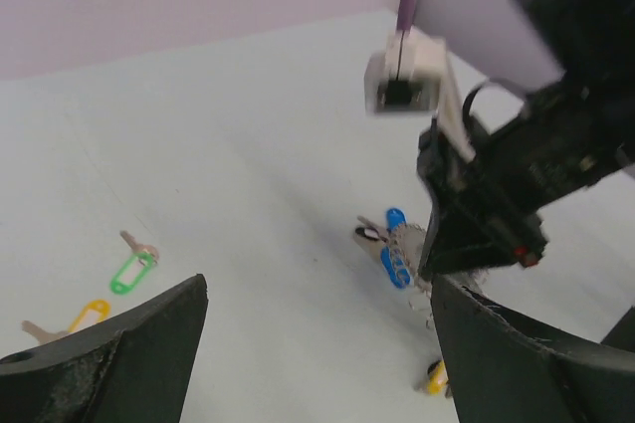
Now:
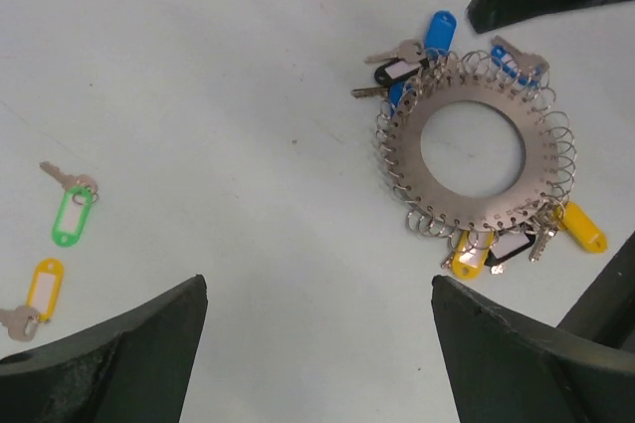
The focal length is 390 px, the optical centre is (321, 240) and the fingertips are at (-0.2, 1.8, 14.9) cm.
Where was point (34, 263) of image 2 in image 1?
[87, 301]
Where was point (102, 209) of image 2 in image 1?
[157, 272]
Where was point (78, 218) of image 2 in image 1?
[136, 275]
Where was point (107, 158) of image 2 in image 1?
[173, 239]
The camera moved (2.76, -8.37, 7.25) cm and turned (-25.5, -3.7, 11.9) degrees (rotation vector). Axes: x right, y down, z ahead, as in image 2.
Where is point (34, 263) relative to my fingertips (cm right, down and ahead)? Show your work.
In image 1: (87, 301)
Lens distortion: small
Without the rotation = (87, 301) rotated by (25.5, 3.7, -11.9) degrees = (118, 170)
Parallax in y = 170 - 263 = -93 px
Pixels from centre = 170 - 240 = -70 px
Depth = (focal length * move down - pixels from centre * move ahead) / parallax = (390 * (-8.37) - (-70) * 7.25) / (-93) = (-3264.3 - (-507.5)) / (-93) = -2756.8 / (-93) = 29.6 cm
Right of the camera: about -22.1 cm
Down from the camera: about 1.8 cm
From the fingertips = (right, down, depth) - fingertips = (-22.1, 1.8, 29.6) - (-0.2, 1.8, 14.9) = (-21.9, 0.0, 14.7) cm
If I closed now, would that point be between the fingertips? no
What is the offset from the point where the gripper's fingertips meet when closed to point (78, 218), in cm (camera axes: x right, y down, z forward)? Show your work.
In image 1: (136, 275)
Lens distortion: small
Without the rotation = (136, 275) rotated by (25.5, 3.7, -11.9) degrees = (153, 135)
Parallax in y = 135 - 218 = -83 px
Pixels from centre = 135 - 240 = -105 px
Depth = (focal length * move down - pixels from centre * move ahead) / parallax = (390 * (-8.37) - (-105) * 7.25) / (-83) = (-3264.3 - (-761.25)) / (-83) = -2503.05 / (-83) = 30.2 cm
Right of the camera: about -19.1 cm
Down from the camera: about -1.7 cm
From the fingertips = (right, down, depth) - fingertips = (-19.1, -1.7, 30.2) - (-0.2, 1.8, 14.9) = (-18.9, -3.5, 15.3) cm
If I closed now, would that point be between the fingertips? no
